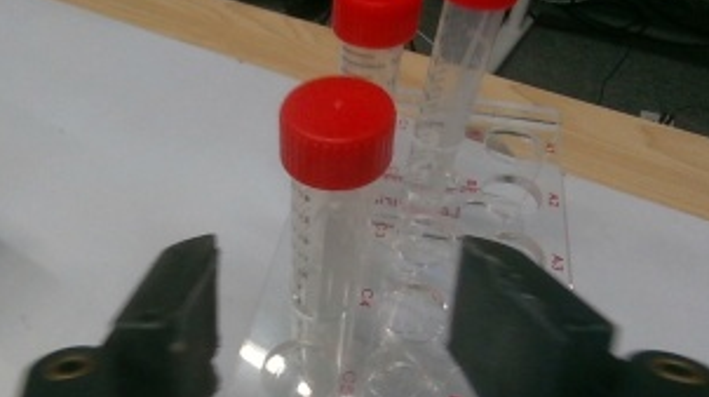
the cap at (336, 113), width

0.019 metres

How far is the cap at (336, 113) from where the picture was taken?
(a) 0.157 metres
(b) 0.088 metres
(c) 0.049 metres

b

